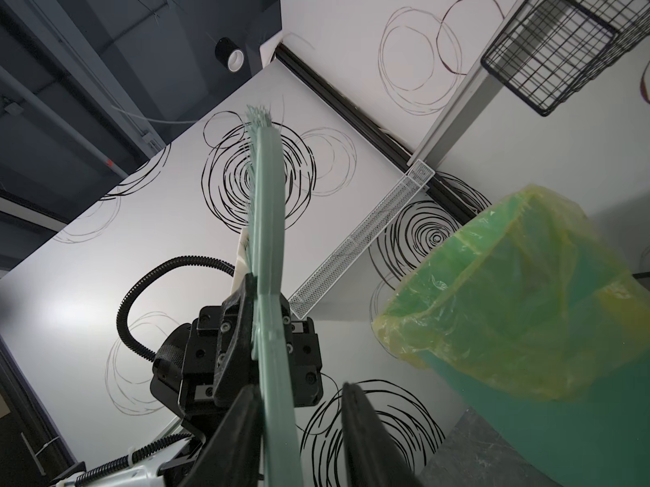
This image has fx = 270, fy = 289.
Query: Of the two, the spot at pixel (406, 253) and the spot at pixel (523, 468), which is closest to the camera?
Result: The spot at pixel (523, 468)
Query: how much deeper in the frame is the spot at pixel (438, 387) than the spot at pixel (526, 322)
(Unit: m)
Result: 0.377 metres
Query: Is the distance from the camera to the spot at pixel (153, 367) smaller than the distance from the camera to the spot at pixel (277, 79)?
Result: Yes
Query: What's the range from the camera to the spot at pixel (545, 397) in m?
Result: 0.258 metres
